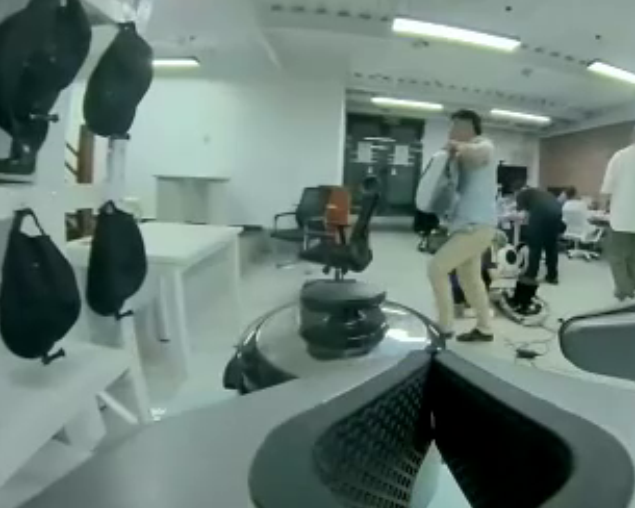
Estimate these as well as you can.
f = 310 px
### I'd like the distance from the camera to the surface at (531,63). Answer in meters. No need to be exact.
2.76 meters from the camera.

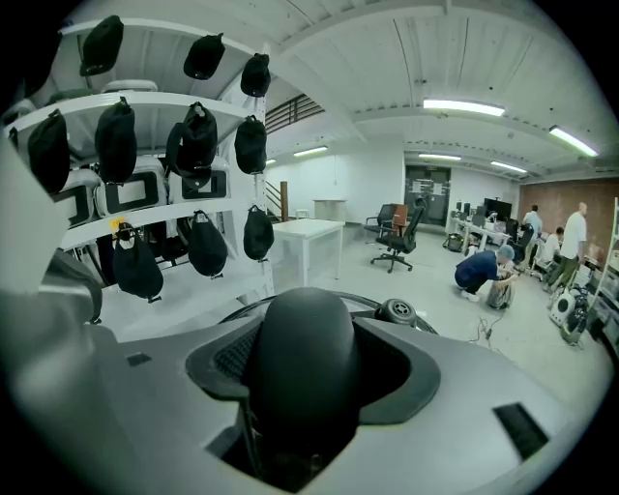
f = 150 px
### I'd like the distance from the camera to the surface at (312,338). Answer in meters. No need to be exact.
0.08 meters from the camera.

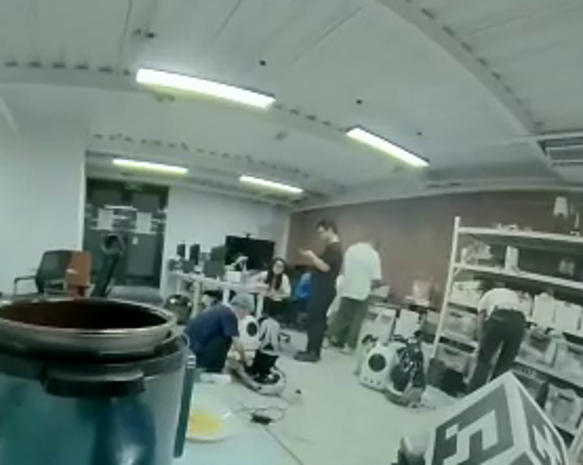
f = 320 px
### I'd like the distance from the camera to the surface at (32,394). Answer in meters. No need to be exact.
0.16 meters from the camera.

